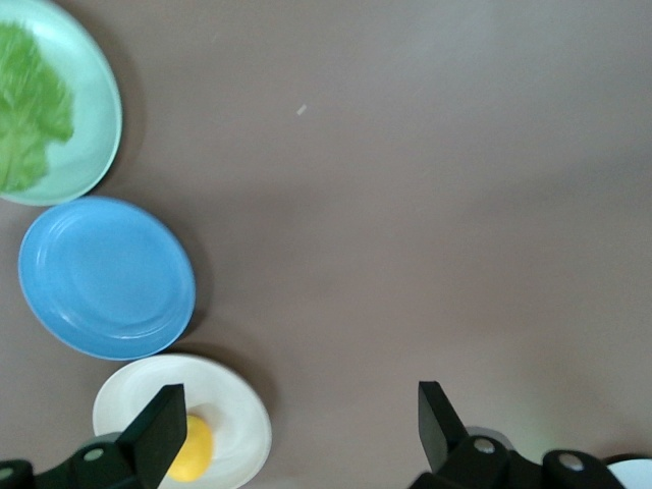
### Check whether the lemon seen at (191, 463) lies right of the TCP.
No

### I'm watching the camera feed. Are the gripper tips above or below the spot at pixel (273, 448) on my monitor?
Above

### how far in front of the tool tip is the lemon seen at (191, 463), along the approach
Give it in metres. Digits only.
0.289

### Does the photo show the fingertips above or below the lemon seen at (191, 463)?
Above

